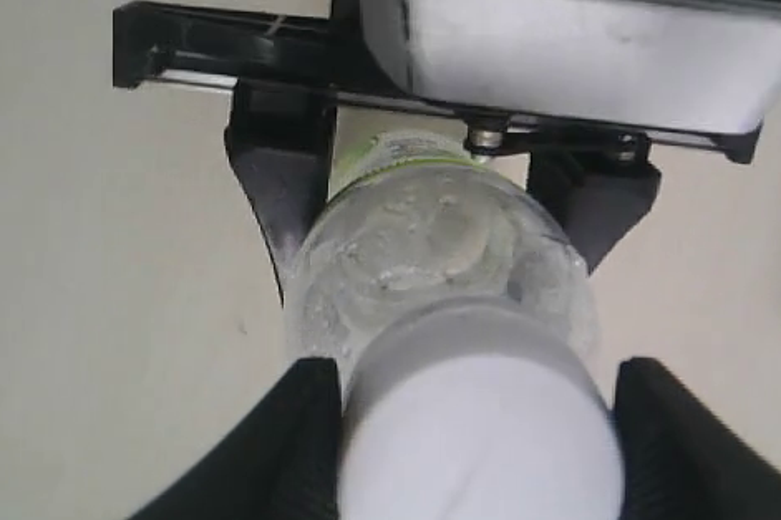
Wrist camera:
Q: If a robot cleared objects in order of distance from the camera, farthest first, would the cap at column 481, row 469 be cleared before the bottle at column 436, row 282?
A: no
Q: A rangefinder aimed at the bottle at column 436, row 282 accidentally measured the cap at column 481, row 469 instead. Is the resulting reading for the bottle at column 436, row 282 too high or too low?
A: too low
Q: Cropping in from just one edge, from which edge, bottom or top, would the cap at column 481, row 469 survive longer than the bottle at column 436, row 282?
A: top
